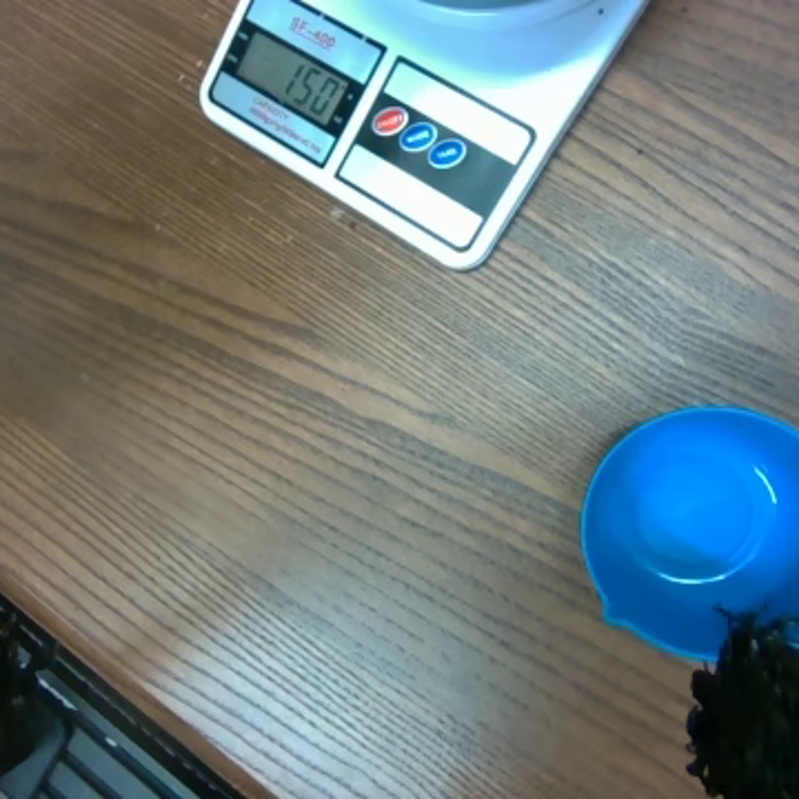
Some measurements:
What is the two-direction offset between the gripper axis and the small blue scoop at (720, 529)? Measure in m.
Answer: 0.140 meters to the right; 0.096 meters down
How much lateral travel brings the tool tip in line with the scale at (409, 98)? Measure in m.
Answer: 0.016 meters to the right
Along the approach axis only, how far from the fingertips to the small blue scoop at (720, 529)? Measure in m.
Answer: about 0.168 meters
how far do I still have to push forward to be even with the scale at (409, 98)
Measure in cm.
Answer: about 25.2 centimeters
